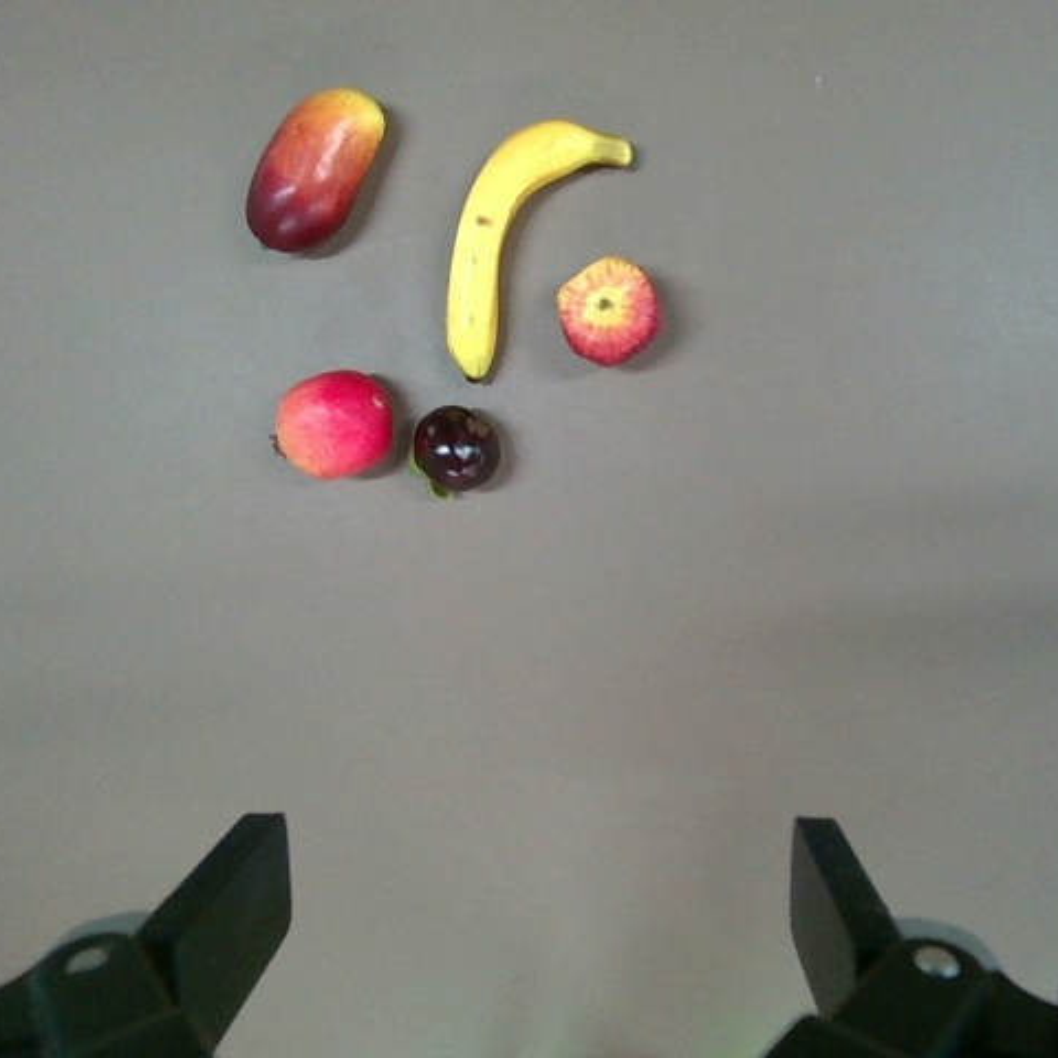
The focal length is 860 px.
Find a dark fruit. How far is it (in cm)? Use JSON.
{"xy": [457, 441], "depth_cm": 58.2}
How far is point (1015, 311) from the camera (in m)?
0.586
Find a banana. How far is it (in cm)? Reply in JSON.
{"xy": [545, 153], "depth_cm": 56.7}
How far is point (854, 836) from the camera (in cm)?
65.1
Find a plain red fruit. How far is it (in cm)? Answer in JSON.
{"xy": [333, 430], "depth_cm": 57.8}
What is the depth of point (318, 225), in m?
0.582
